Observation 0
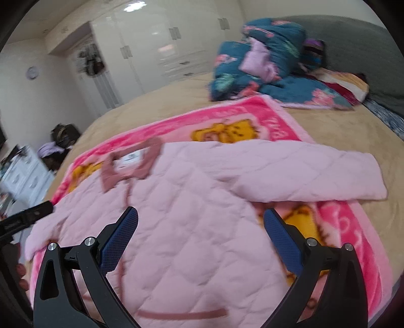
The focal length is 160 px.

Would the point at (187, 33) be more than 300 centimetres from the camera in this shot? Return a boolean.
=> False
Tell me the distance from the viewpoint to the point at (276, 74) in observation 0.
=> 64.4 centimetres.
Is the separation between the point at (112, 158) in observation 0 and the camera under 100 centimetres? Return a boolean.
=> True
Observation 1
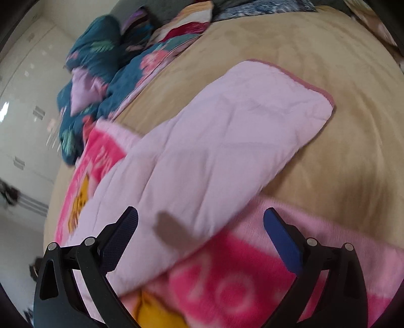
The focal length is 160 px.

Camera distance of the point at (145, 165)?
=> The camera is 17.1 centimetres from the point at (145, 165).
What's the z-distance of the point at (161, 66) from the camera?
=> Close to 40.1 centimetres.
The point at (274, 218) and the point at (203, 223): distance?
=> About 5.1 centimetres, straight-line.
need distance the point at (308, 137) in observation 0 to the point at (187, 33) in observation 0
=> Around 243.5 centimetres.
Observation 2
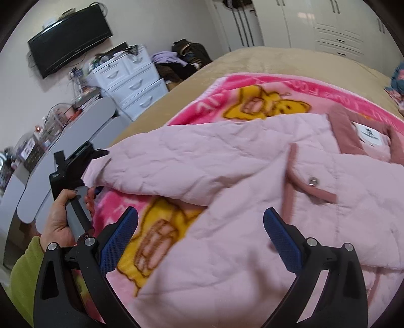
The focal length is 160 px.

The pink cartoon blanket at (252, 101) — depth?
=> Its depth is about 38.2 centimetres.
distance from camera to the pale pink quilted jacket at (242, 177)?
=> About 21.2 centimetres.
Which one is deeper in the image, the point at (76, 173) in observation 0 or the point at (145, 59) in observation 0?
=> The point at (145, 59) in observation 0 is more distant.
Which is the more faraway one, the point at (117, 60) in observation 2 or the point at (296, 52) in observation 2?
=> the point at (117, 60) in observation 2
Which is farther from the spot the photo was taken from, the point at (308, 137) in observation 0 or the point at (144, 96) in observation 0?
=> The farther one is the point at (144, 96) in observation 0.
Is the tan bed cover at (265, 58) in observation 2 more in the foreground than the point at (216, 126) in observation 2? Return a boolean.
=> False
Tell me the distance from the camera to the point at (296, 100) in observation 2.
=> Looks like 33.3 centimetres.
